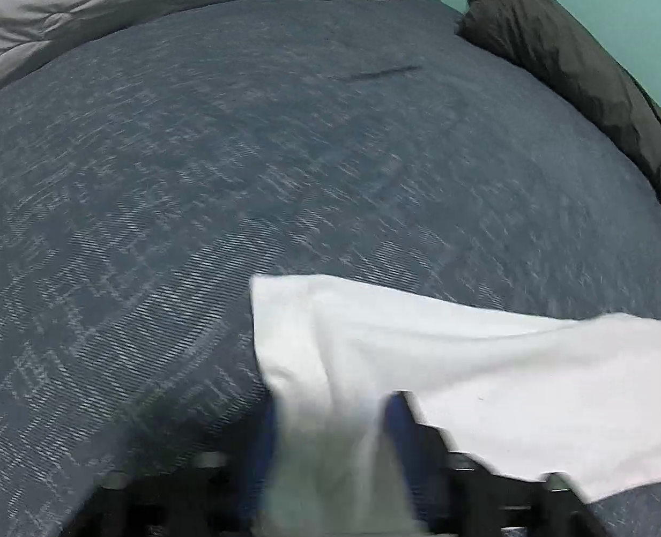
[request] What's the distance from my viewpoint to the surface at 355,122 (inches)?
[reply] Depth: 8.5 in.
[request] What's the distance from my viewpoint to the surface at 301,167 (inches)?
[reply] Depth: 6.8 in.
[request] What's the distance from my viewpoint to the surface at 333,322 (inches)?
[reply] Depth: 4.8 in.
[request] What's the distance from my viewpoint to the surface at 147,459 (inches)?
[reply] Depth: 3.2 in.
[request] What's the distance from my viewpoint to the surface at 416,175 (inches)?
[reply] Depth: 7.8 in.
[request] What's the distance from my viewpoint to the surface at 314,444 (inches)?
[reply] Depth: 3.9 in.
